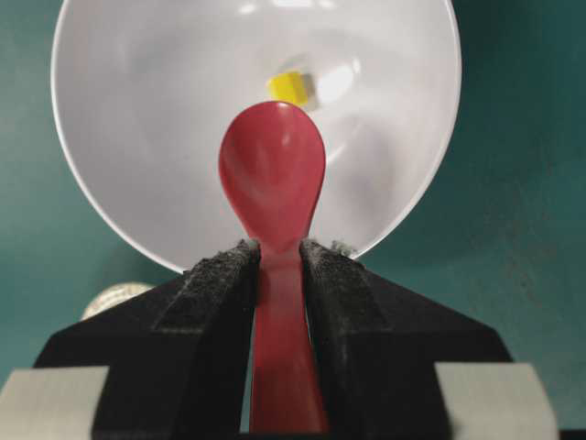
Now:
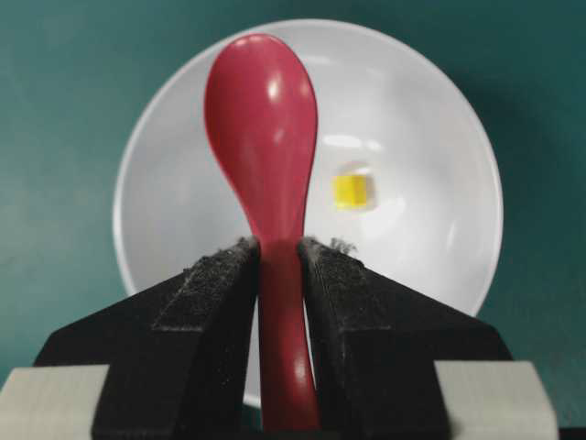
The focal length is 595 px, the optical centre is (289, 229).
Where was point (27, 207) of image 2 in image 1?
out of view
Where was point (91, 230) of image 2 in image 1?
[42, 100]
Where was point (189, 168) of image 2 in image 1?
[139, 28]
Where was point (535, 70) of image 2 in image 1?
out of view
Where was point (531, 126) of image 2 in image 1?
out of view
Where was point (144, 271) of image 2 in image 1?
[93, 144]
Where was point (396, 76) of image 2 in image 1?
out of view
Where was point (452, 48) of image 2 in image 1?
out of view
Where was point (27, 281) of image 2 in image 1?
out of view
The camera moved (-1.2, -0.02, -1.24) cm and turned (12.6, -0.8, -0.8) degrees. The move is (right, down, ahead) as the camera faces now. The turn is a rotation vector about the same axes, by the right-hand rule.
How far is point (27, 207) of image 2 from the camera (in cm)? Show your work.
Same point in image 1: out of view, so can't triangulate
Estimated depth ~ 31.6 cm
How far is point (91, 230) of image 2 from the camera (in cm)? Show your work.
Same point in image 1: (42, 100)
Lens distortion: small
Corrected for the turn = (42, 100) rotated by (-12.6, 0.8, 0.8) degrees = (58, 230)
Parallax in x = 58 - 91 = -33 px
Pixels from centre = 58 - 289 = -231 px
Depth = (focal length * move right - pixels from centre * move ahead) / parallax = (595 * (-1.2) - (-231) * (-1.24)) / (-33) = (-714 - 286.44) / (-33) = -1000.44 / (-33) = 30.3 cm
